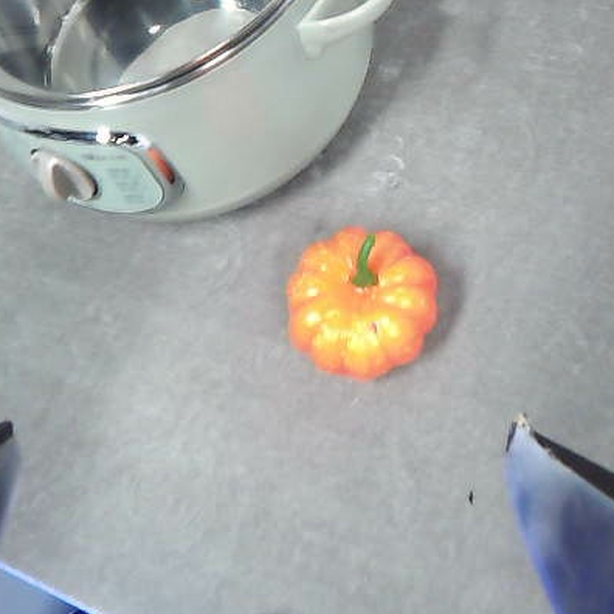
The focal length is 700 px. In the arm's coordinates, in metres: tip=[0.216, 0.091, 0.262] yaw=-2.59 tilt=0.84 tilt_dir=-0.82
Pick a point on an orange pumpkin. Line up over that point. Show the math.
Orange pumpkin: at (362, 292)
Spot straight below the gripper: (366, 569)
Gap right in the image ≈ 0.009 m
Gap up in the image ≈ 0.129 m
Image right, in the arm's axes = (cos(yaw), sin(yaw)) = (cos(-2.59), sin(-2.59)) = (-0.852, -0.524)
Image up, in the arm's axes = (-sin(yaw), cos(yaw)) = (0.524, -0.852)
Move = gap right × image right + gap up × image up = 0.009 × (-0.852, -0.524) + 0.129 × (0.524, -0.852) = (0.060, -0.115) m
New position = tip + move = (0.216, 0.091) + (0.060, -0.115) = (0.276, -0.024) m
Distance to move = √(0.060² + (-0.115)²) = 0.130 m
Lined up to begin with (within 0.02 m)? 0.130 ≥ 0.02, so no
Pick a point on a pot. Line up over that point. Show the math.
Pot: at (165, 76)
Spot straight below the gripper: (366, 569)
Gap right in the image ≈ -0.073 m
Gap up in the image ≈ 0.208 m
Image right, in the arm's axes = (cos(yaw), sin(yaw)) = (cos(-2.59), sin(-2.59)) = (-0.852, -0.524)
Image up, in the arm's axes = (-sin(yaw), cos(yaw)) = (0.524, -0.852)
Move = gap right × image right + gap up × image up = -0.073 × (-0.852, -0.524) + 0.208 × (0.524, -0.852) = (0.171, -0.139) m
New position = tip + move = (0.216, 0.091) + (0.171, -0.139) = (0.387, -0.048) m
Distance to move = √(0.171² + (-0.139)²) = 0.220 m
Lined up to begin with (within 0.02 m)? 0.220 ≥ 0.02, so no
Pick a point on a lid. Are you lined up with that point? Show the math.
Lid: at (58, 20)
Spot straight below the gripper: (366, 569)
Gap right in the image ≈ -0.188 m
Gap up in the image ≈ 0.353 m
Image right, in the arm's axes = (cos(yaw), sin(yaw)) = (cos(-2.59), sin(-2.59)) = (-0.852, -0.524)
Image up, in the arm's axes = (-sin(yaw), cos(yaw)) = (0.524, -0.852)
Move = gap right × image right + gap up × image up = -0.188 × (-0.852, -0.524) + 0.353 × (0.524, -0.852) = (0.345, -0.202) m
New position = tip + move = (0.216, 0.091) + (0.345, -0.202) = (0.561, -0.111) m
Distance to move = √(0.345² + (-0.202)²) = 0.400 m
Lined up (within 0.02 m)? 0.400 ≥ 0.02, so no
